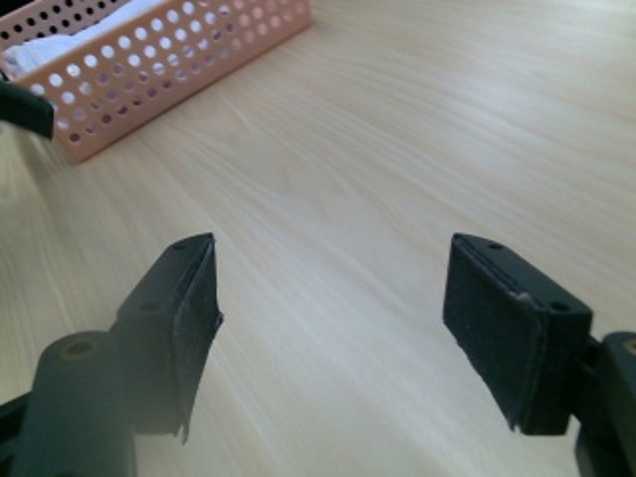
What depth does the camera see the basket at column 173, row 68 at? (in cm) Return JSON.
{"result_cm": 36.8}
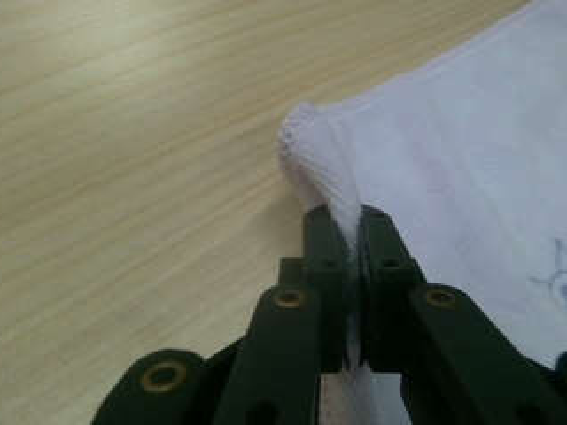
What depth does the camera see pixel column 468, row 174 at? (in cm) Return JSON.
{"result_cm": 14.6}
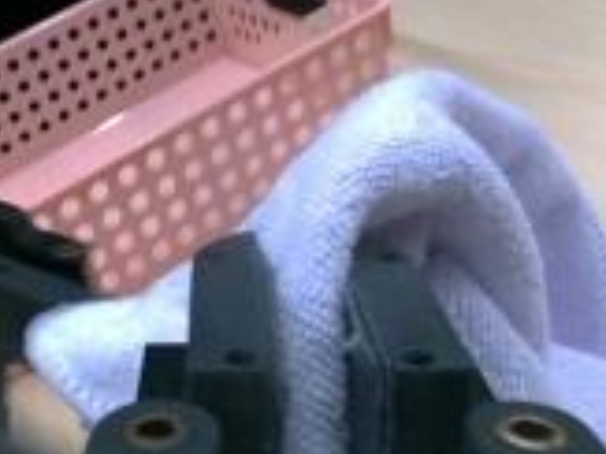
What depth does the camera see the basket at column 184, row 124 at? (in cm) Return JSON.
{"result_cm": 37.0}
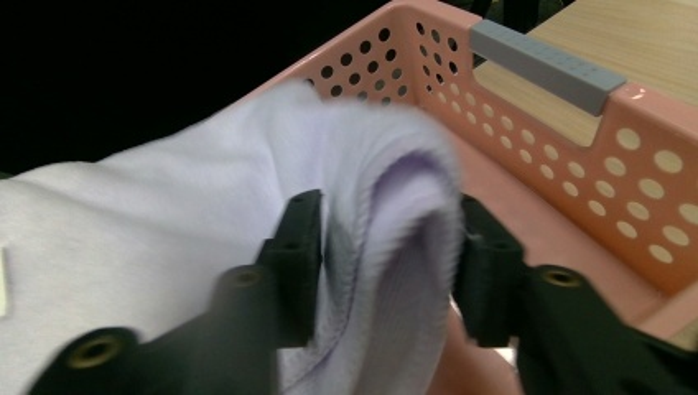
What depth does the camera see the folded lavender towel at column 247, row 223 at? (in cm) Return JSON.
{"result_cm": 15.8}
